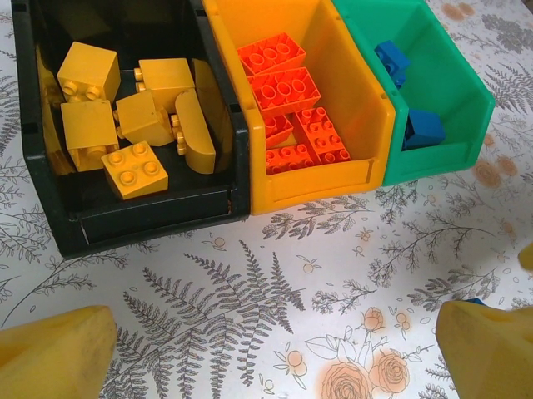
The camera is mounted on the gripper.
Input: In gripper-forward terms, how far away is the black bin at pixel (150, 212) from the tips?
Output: 4.3in.
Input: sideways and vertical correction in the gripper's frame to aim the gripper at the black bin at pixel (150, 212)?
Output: 3.0in left / 0.9in down.
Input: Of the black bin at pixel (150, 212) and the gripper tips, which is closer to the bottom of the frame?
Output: The gripper tips.
